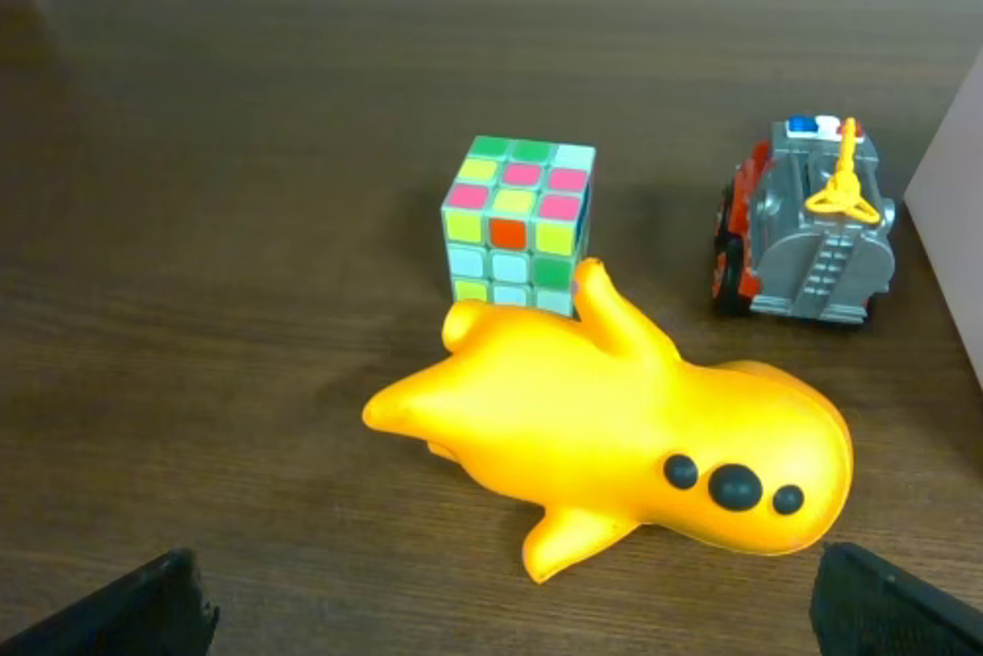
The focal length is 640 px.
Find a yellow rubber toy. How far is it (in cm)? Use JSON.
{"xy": [624, 442], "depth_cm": 18.6}
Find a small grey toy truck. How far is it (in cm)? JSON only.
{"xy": [811, 224], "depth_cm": 22.4}
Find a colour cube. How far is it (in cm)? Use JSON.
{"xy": [517, 222], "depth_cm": 25.2}
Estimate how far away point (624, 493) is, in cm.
19.2
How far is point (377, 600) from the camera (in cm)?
21.1
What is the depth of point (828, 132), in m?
0.25
